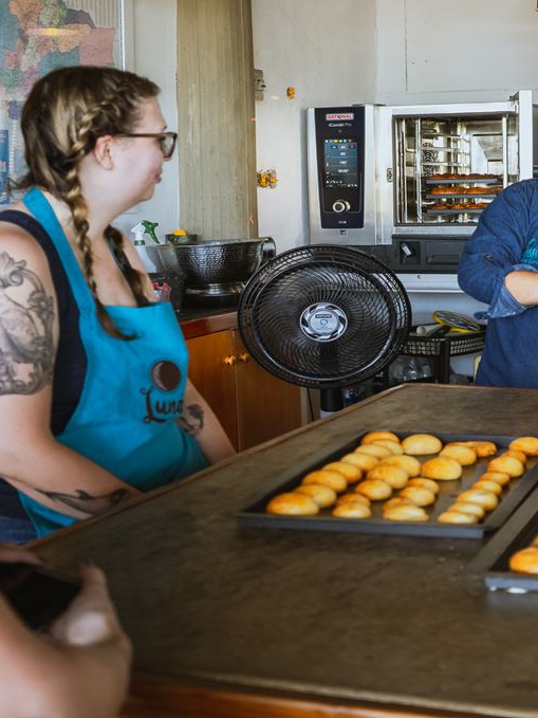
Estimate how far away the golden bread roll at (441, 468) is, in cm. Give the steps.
Endpoints: (421, 465), (461, 475)
Actual span: about 7.3 cm
Span in the image = sqrt((461 - 421)^2 + (475 - 465)^2) = 41 px
Focal length: about 1180 px
Depth = focal length * actual span / span in the image = 1180 * 7.3 / 41 = 210.1 cm
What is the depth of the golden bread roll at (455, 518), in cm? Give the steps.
Endpoints: (437, 517), (479, 519)
Actual span: about 6.3 cm
Span in the image = sqrt((479 - 437)^2 + (519 - 517)^2) = 42 px
Depth = focal length * actual span / span in the image = 1180 * 6.3 / 42 = 177.0 cm
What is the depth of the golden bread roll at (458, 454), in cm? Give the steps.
Endpoints: (443, 447), (476, 461)
Actual span: about 6.6 cm
Span in the image = sqrt((476 - 443)^2 + (461 - 447)^2) = 36 px
Depth = focal length * actual span / span in the image = 1180 * 6.6 / 36 = 216.3 cm
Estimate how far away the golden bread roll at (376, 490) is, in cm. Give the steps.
Endpoints: (360, 482), (390, 497)
Actual span: about 5.6 cm
Span in the image = sqrt((390 - 360)^2 + (497 - 482)^2) = 34 px
Depth = focal length * actual span / span in the image = 1180 * 5.6 / 34 = 194.4 cm
